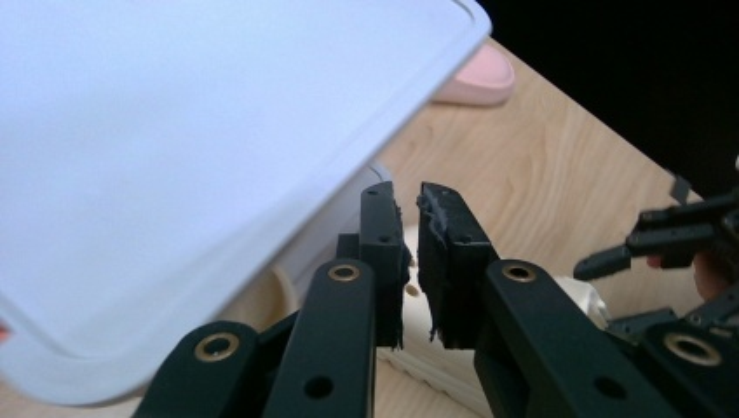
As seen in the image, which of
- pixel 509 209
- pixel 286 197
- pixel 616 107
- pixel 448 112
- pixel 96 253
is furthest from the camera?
pixel 616 107

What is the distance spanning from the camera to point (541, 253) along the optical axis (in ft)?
1.181

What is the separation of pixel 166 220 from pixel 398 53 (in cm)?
12.1

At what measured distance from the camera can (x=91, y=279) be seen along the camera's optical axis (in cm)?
9.6

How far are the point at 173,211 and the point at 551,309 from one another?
0.333 feet

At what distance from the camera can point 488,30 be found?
197 millimetres

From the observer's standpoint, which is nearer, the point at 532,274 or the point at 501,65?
the point at 532,274

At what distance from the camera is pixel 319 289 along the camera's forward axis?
69mm

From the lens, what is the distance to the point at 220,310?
99 millimetres

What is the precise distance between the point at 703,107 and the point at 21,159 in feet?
2.391

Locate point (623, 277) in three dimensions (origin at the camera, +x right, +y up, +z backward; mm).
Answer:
(252, -68, -374)

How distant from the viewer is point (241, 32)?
151 mm

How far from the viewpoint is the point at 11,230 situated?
97 millimetres

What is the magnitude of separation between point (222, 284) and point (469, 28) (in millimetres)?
175

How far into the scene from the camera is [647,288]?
0.377 m

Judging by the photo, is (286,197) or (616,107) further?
(616,107)

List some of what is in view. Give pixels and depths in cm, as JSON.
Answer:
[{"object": "lid", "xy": [173, 157], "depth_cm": 11.9}]

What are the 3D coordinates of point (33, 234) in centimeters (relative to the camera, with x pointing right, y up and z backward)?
(-8.7, -0.7, -9.8)
